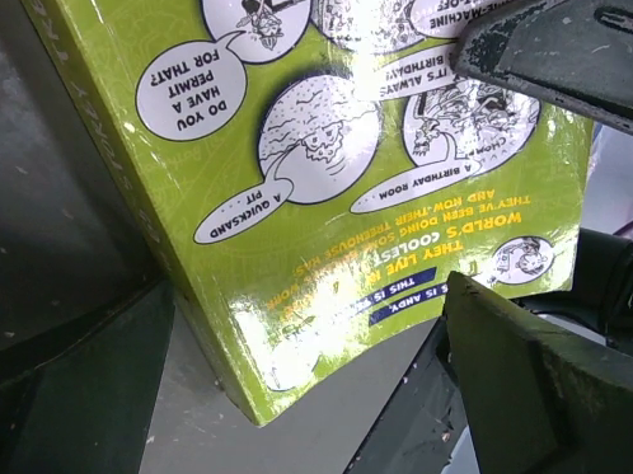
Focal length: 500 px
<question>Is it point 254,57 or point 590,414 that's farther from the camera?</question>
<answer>point 254,57</answer>
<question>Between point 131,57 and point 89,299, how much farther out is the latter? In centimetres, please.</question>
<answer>about 3.5 cm</answer>
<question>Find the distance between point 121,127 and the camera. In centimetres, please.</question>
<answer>about 10.5 cm</answer>
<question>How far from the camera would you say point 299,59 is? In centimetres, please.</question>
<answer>about 12.2 cm</answer>
